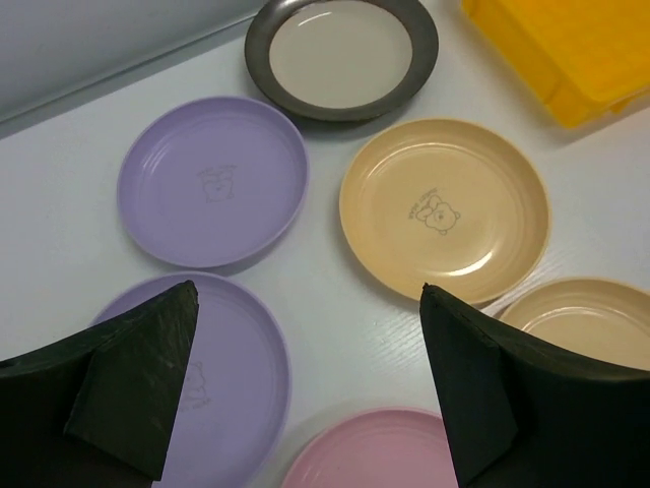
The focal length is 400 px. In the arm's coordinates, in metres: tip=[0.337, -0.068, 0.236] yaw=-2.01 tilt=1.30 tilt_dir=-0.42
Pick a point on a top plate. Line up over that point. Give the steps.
Top plate: at (335, 60)
Where the gripper would land: (342, 371)
Gap right in the image ≈ 0.003 m
Gap up in the image ≈ 0.354 m
Image right, in the arm's axes = (cos(yaw), sin(yaw)) = (cos(-2.01), sin(-2.01)) = (-0.425, -0.905)
Image up, in the arm's axes = (-sin(yaw), cos(yaw)) = (0.905, -0.425)
Move = gap right * image right + gap up * image up = 0.003 * (-0.425, -0.905) + 0.354 * (0.905, -0.425) = (0.319, -0.153) m
Goal = tip + move = (0.337, -0.068) + (0.319, -0.153) = (0.656, -0.221) m
Length of the move = sqrt(0.319^2 + (-0.153)^2) = 0.354 m
Lined up to begin with (within 0.02 m)? 0.354 >= 0.02, so no
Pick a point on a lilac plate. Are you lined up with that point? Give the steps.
Lilac plate: at (213, 180)
Where the gripper would land: (342, 371)
Gap right in the image ≈ -0.131 m
Gap up in the image ≈ 0.194 m
Image right, in the arm's axes = (cos(yaw), sin(yaw)) = (cos(-2.01), sin(-2.01)) = (-0.425, -0.905)
Image up, in the arm's axes = (-sin(yaw), cos(yaw)) = (0.905, -0.425)
Move = gap right * image right + gap up * image up = -0.131 * (-0.425, -0.905) + 0.194 * (0.905, -0.425) = (0.231, 0.036) m
Goal = tip + move = (0.337, -0.068) + (0.231, 0.036) = (0.568, -0.032) m
Length of the move = sqrt(0.231^2 + 0.036^2) = 0.234 m
Lined up (within 0.02 m)? 0.234 >= 0.02, so no
